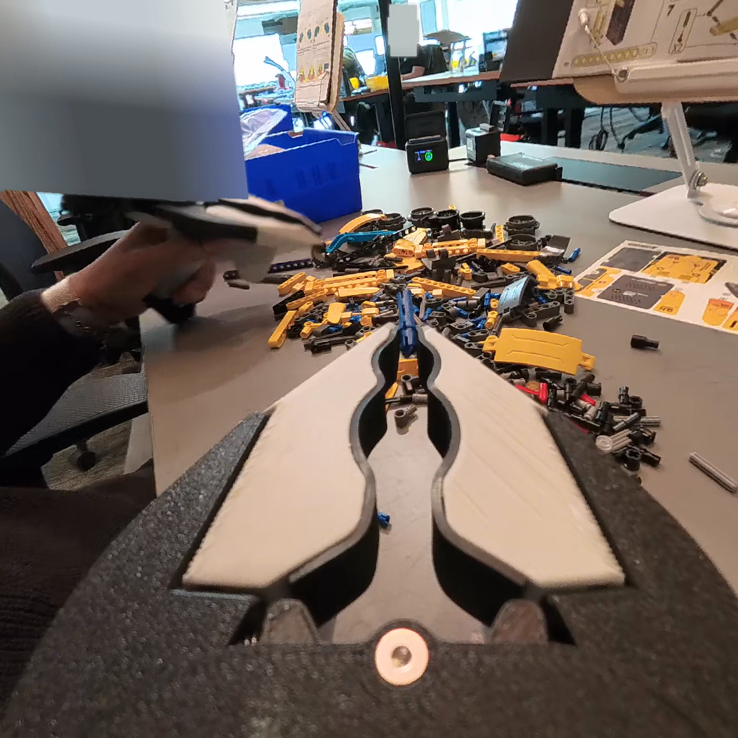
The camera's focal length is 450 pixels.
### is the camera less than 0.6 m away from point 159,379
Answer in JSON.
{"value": true}

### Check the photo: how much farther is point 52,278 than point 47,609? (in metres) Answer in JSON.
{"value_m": 1.022}

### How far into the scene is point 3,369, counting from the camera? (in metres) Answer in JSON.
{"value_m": 0.409}

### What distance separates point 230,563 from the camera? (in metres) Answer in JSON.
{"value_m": 0.069}

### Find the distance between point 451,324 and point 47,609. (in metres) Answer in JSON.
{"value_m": 0.290}

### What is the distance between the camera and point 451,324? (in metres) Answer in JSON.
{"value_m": 0.341}

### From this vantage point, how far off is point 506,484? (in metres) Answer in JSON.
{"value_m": 0.077}

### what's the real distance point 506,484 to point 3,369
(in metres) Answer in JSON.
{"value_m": 0.464}

